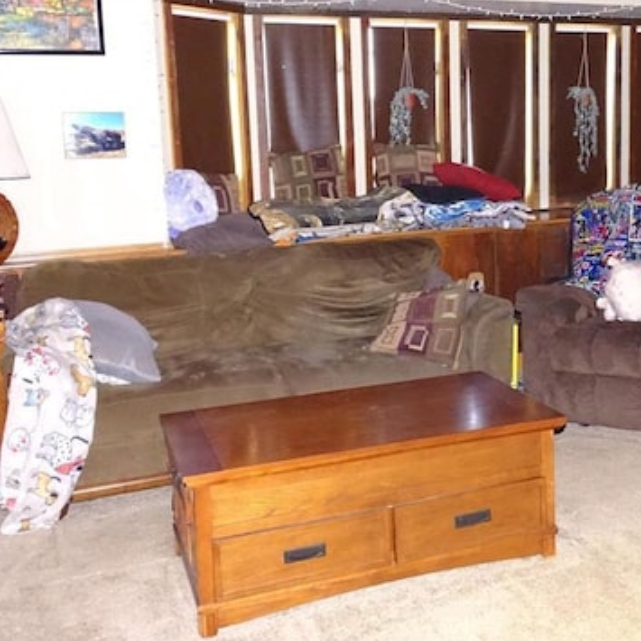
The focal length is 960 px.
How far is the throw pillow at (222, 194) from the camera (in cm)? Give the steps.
Edge pixels: (221, 173), (221, 214)
Physical span ≈ 21.6 cm
Apparent span = 214 - 173 = 41 px
Distance from the camera = focal length * physical span / apparent span = 960 * 21.6 / 41 = 505.8 cm
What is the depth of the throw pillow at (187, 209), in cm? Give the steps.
Edge pixels: (177, 168), (177, 238)
Physical span ≈ 33.5 cm
Apparent span = 238 - 168 = 70 px
Distance from the camera = focal length * physical span / apparent span = 960 * 33.5 / 70 = 459.4 cm
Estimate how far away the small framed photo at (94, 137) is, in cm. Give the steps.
Edge pixels: (63, 134), (126, 134)
Physical span ≈ 28.9 cm
Apparent span = 126 - 63 = 63 px
Distance from the camera = focal length * physical span / apparent span = 960 * 28.9 / 63 = 440.4 cm
